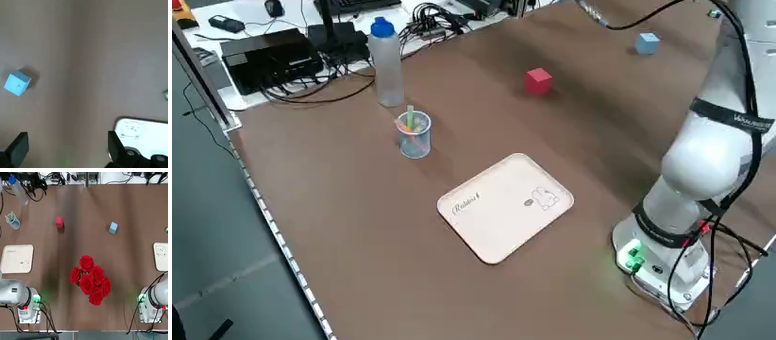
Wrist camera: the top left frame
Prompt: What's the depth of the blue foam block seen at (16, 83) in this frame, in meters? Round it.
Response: 0.44 m

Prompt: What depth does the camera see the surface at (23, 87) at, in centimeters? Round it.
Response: 45 cm

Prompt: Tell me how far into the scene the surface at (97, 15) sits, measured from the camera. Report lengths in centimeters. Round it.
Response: 43 cm

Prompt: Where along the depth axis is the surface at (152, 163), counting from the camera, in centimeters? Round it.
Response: 10 cm

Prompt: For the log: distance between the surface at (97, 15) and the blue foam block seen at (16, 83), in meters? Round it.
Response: 0.35 m

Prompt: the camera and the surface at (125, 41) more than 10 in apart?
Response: yes

